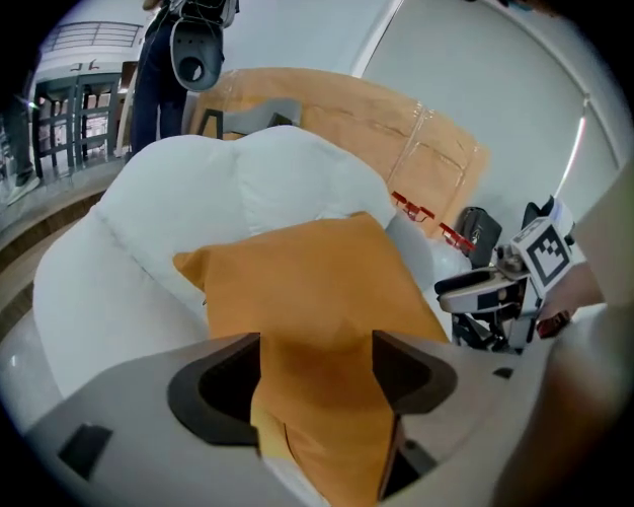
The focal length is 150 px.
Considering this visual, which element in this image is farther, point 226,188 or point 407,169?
point 407,169

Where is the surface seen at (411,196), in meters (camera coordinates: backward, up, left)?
(-0.679, 0.293, -0.482)

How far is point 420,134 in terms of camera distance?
537 mm

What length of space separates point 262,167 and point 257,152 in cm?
3.4

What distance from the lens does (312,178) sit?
0.325 m

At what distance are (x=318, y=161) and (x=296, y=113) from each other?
559 millimetres

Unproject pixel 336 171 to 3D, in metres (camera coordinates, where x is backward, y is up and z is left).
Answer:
(-0.349, 0.202, -0.049)

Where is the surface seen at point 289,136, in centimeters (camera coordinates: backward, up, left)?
(-28.3, 25.5, 6.0)

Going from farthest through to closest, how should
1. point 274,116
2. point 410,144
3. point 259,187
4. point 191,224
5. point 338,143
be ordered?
point 338,143
point 410,144
point 274,116
point 259,187
point 191,224

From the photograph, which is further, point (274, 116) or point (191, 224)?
point (274, 116)

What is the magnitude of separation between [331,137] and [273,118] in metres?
0.369

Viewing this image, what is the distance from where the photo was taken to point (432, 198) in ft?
2.110

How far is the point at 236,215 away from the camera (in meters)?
0.259

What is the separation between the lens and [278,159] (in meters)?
0.276

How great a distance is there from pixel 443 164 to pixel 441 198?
0.168m

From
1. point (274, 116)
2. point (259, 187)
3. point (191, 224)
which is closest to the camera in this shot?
point (191, 224)

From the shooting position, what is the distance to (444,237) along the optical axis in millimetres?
537

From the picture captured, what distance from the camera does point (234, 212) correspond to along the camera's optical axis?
25.5cm

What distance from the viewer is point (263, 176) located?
0.890 feet

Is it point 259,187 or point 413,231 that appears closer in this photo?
point 259,187

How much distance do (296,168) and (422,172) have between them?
0.682 meters

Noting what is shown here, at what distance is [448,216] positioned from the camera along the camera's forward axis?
645 mm

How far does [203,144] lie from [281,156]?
0.149 metres
